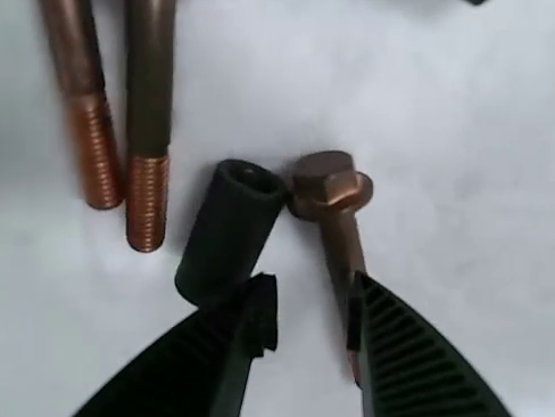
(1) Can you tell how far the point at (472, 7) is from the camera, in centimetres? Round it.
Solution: It's roughly 12 cm from the lens.
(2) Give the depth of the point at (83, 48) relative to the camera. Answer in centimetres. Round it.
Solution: It's about 12 cm away.
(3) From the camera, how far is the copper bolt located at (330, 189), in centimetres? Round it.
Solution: Looks like 13 cm.
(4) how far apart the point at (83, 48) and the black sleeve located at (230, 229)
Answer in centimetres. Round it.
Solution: I get 5 cm.
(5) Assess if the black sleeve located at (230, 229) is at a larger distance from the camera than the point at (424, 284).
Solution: No.
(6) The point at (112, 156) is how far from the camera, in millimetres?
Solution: Maybe 130 mm.
